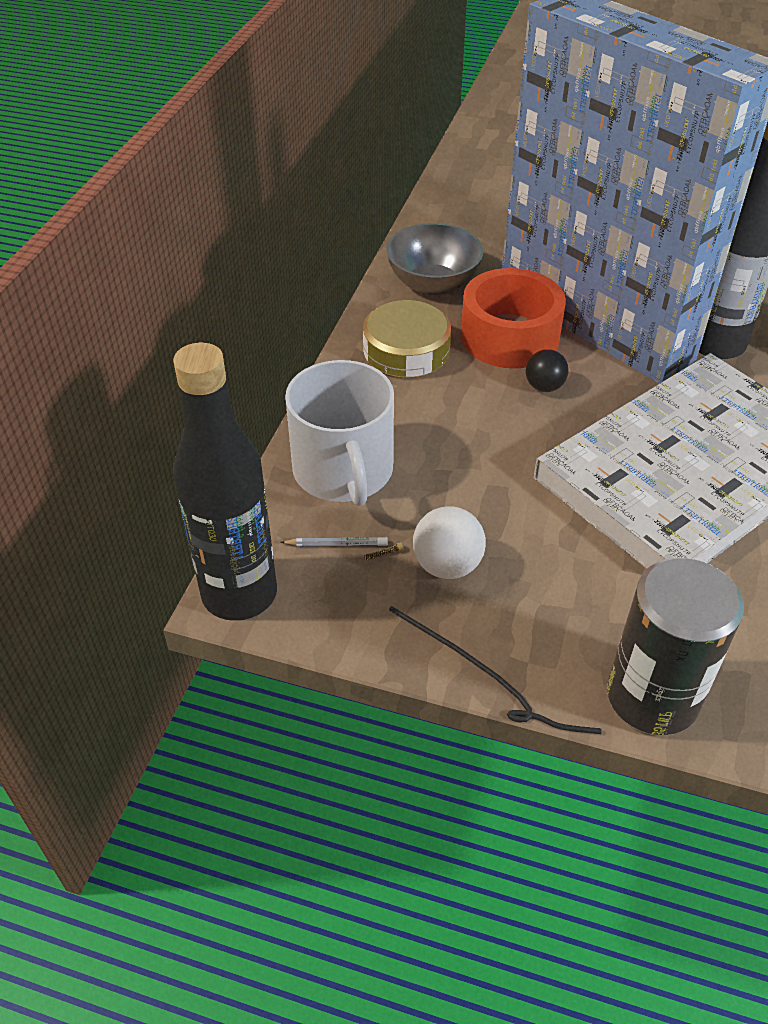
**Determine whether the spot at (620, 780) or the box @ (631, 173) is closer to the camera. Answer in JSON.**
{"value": "box @ (631, 173)"}

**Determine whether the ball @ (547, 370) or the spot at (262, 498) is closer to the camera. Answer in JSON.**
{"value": "spot at (262, 498)"}

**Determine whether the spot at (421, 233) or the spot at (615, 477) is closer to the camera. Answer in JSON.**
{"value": "spot at (615, 477)"}

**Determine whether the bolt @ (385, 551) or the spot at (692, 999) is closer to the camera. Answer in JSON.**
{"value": "bolt @ (385, 551)"}

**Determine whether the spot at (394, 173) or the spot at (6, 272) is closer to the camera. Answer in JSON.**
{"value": "spot at (6, 272)"}

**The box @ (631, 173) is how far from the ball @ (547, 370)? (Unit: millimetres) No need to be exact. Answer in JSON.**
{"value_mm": 182}

